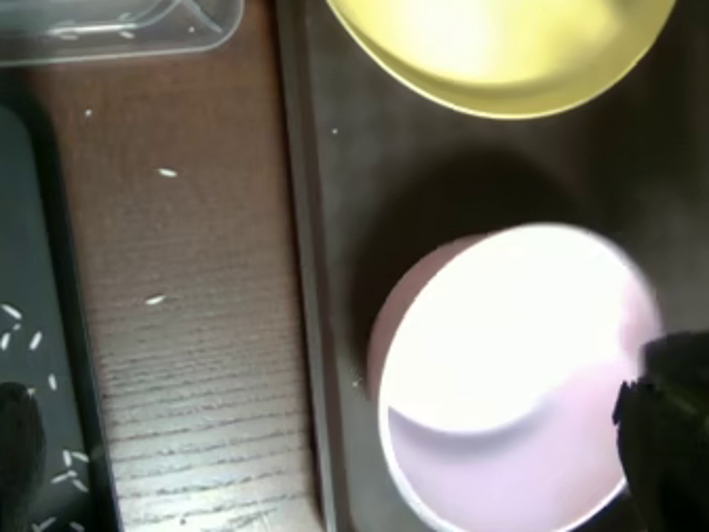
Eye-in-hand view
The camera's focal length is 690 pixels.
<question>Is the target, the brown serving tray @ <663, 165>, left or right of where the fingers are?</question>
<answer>For alignment with the brown serving tray @ <663, 165>, the direction of travel is right.</answer>
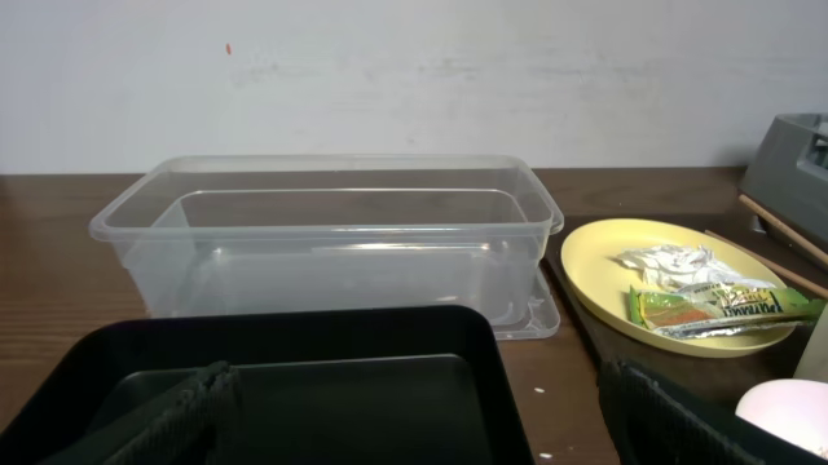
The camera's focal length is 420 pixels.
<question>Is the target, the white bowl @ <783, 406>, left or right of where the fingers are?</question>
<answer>For alignment with the white bowl @ <783, 406>, the direction of travel is right.</answer>
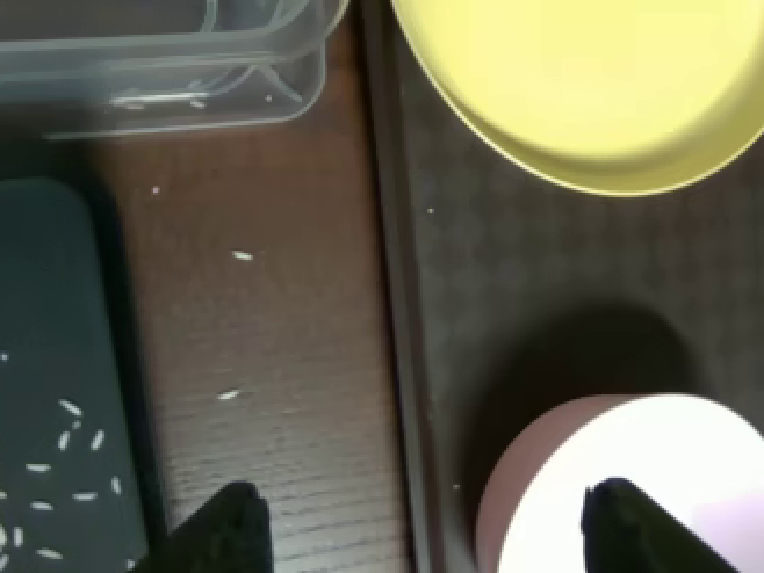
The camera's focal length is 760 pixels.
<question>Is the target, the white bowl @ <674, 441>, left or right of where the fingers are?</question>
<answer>For alignment with the white bowl @ <674, 441>, the direction of travel is right.</answer>
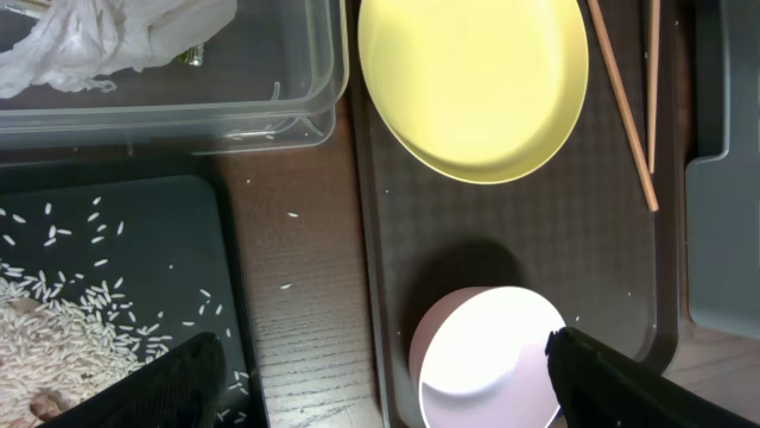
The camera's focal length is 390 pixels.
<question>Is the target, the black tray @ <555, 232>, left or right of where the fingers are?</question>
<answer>For alignment with the black tray @ <555, 232>, the direction of travel is right.</answer>
